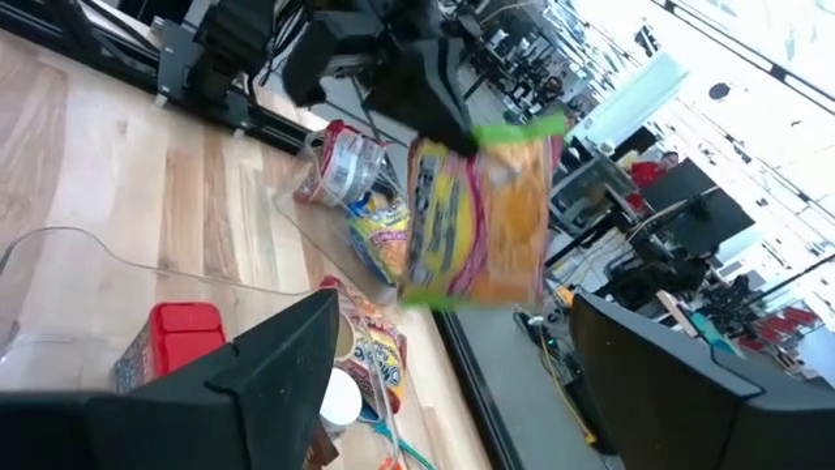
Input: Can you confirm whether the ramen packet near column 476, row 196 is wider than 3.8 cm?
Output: yes
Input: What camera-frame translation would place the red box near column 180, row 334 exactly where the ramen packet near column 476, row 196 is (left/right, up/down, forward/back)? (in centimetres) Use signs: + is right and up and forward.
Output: [20.3, 9.5, 0.1]
